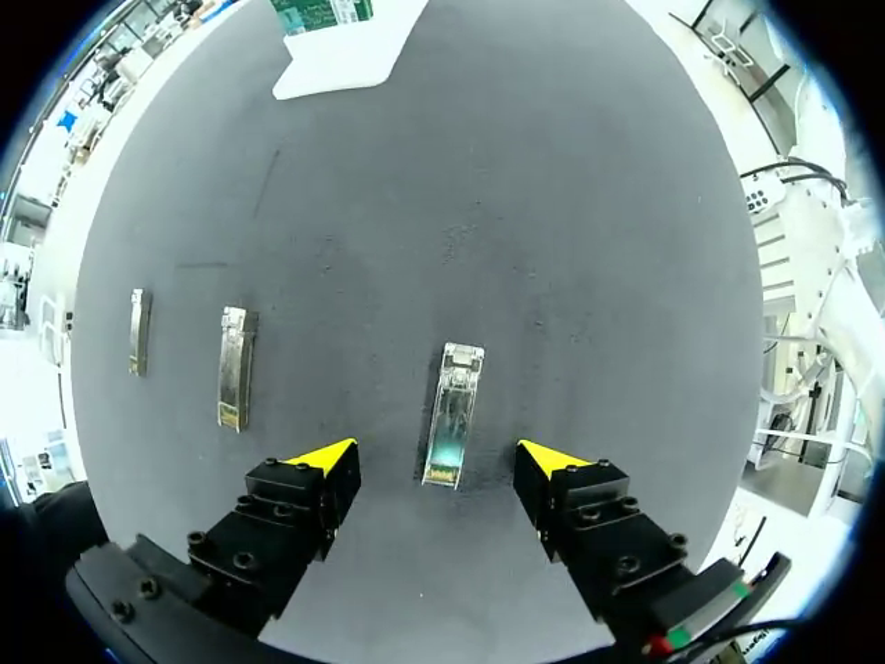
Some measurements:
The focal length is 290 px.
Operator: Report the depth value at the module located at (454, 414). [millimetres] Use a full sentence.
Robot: Along the camera's viewing axis, the module located at (454, 414) is 111 millimetres out.
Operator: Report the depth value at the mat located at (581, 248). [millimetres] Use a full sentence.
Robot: Along the camera's viewing axis, the mat located at (581, 248) is 115 millimetres out.
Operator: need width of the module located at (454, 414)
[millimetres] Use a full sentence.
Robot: The real width of the module located at (454, 414) is roughly 16 millimetres.
